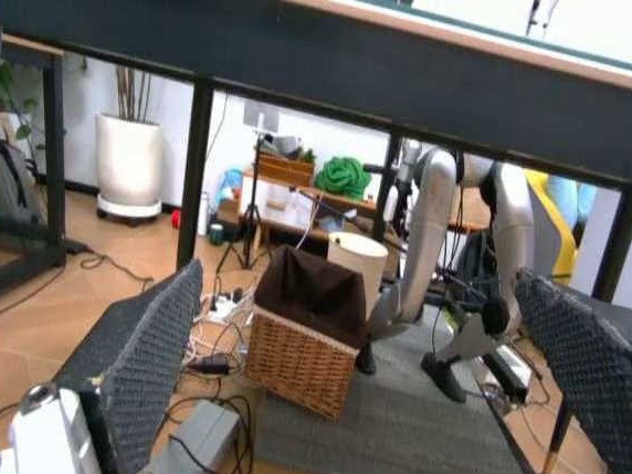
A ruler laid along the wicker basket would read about 29 centimeters.
